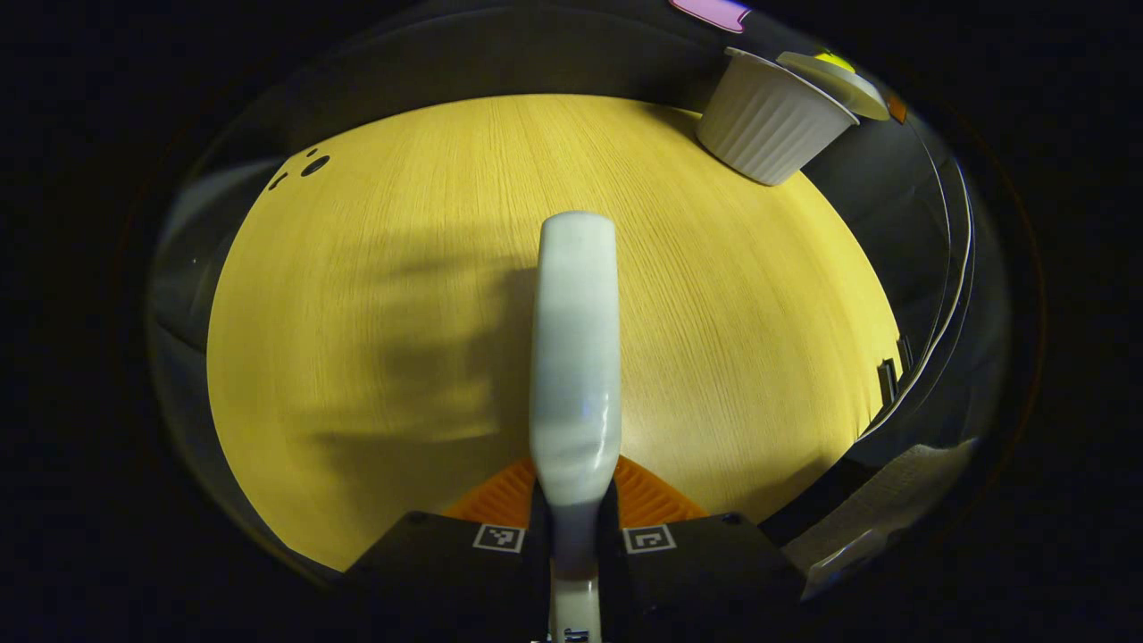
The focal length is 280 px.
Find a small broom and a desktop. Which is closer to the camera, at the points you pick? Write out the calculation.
Small broom: pixel (576, 348), depth ≈ 10.6 cm
Desktop: pixel (375, 294), depth ≈ 17.3 cm
Depths: 10.6 < 17.3
Closer to the camera: small broom
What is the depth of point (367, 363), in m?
0.16
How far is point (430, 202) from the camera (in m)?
0.20
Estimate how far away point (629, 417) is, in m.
0.17
